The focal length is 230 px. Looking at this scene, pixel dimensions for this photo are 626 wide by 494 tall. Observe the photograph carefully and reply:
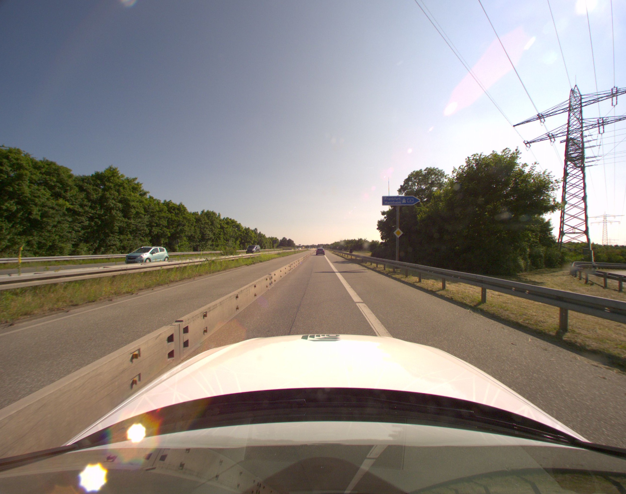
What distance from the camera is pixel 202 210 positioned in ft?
173

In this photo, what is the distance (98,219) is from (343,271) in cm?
2903

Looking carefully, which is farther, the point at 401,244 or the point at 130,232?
the point at 130,232

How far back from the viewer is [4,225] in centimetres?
1826

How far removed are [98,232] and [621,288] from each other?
4197 cm

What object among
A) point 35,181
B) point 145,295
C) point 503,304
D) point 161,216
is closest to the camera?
point 503,304

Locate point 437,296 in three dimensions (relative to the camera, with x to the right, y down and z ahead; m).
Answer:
(3.71, 1.55, 7.24)

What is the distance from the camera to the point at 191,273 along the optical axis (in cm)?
1275

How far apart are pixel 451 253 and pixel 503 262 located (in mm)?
3952

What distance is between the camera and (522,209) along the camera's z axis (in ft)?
56.4

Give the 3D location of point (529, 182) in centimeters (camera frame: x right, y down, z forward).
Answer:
(1703, -501, 1877)

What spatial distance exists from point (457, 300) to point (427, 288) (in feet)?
6.79

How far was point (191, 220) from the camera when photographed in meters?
42.7

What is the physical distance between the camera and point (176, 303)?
6970 millimetres

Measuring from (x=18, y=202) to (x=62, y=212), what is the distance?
2.98 meters

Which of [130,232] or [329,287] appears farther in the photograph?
[130,232]

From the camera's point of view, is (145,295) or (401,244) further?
(401,244)

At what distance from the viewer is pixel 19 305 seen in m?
5.47

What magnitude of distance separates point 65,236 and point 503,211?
3926 cm

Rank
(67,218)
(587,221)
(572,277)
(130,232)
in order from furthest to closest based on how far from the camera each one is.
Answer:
(587,221) → (130,232) → (67,218) → (572,277)

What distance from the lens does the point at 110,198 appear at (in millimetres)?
25646

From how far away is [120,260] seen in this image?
82.3 feet

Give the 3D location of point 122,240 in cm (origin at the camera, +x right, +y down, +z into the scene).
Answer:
(-2385, -66, 2871)
